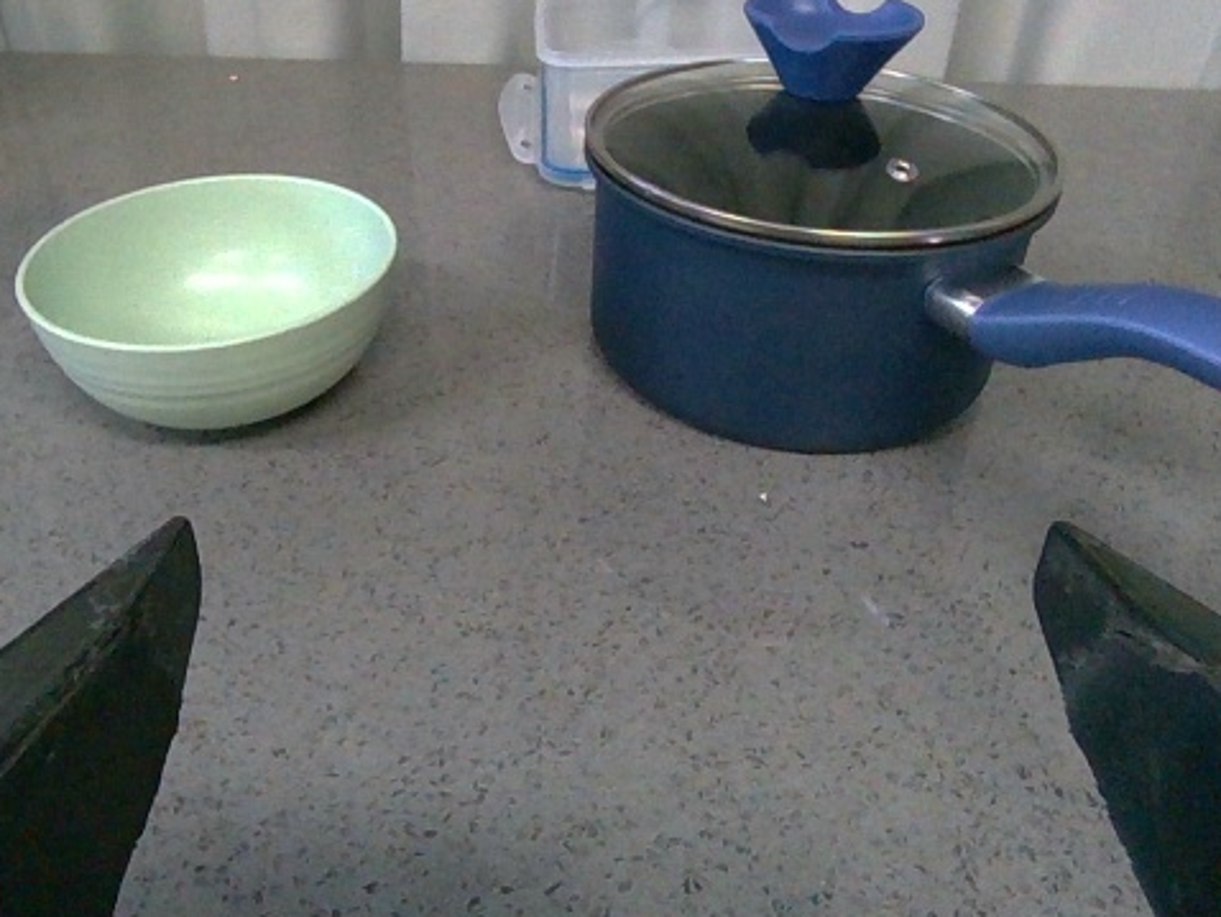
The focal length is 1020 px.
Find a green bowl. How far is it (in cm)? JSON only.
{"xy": [203, 305], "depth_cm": 42.3}
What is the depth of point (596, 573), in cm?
30.7
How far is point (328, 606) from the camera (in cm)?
29.6
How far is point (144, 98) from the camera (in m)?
0.689
